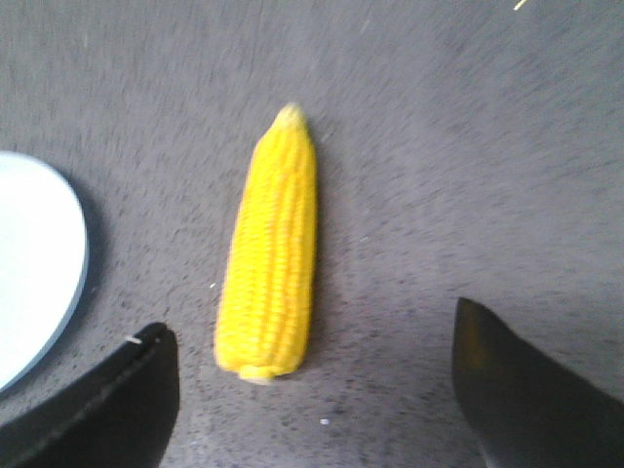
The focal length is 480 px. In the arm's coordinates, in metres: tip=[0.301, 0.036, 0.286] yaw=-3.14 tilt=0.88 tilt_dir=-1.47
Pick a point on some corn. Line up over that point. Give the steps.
Corn: at (260, 333)
Where the gripper would land: (362, 435)
Gap right in the image ≈ -0.046 m
Gap up in the image ≈ 0.044 m
Image right, in the arm's axes = (cos(yaw), sin(yaw)) = (cos(-3.14), sin(-3.14)) = (-1.000, -0.002)
Image up, in the arm's axes = (-sin(yaw), cos(yaw)) = (0.002, -1.000)
Move = gap right × image right + gap up × image up = -0.046 × (-1.000, -0.002) + 0.044 × (0.002, -1.000) = (0.046, -0.044) m
Target = tip + move = (0.301, 0.036) + (0.046, -0.044) = (0.347, -0.008) m
Distance to move = √(0.046² + (-0.044)²) = 0.064 m
Lined up before the move (within 0.02 m)? 0.064 ≥ 0.02, so no
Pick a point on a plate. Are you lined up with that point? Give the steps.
Plate: at (44, 249)
Where the gripper would land: (362, 435)
Gap right in the image ≈ -0.209 m
Gap up in the image ≈ 0.122 m
Image right, in the arm's axes = (cos(yaw), sin(yaw)) = (cos(-3.14), sin(-3.14)) = (-1.000, -0.002)
Image up, in the arm's axes = (-sin(yaw), cos(yaw)) = (0.002, -1.000)
Move = gap right × image right + gap up × image up = -0.209 × (-1.000, -0.002) + 0.122 × (0.002, -1.000) = (0.209, -0.122) m
Target = tip + move = (0.301, 0.036) + (0.209, -0.122) = (0.510, -0.086) m
Distance to move = √(0.209² + (-0.122)²) = 0.242 m
Lined up (within 0.02 m)? 0.242 ≥ 0.02, so no
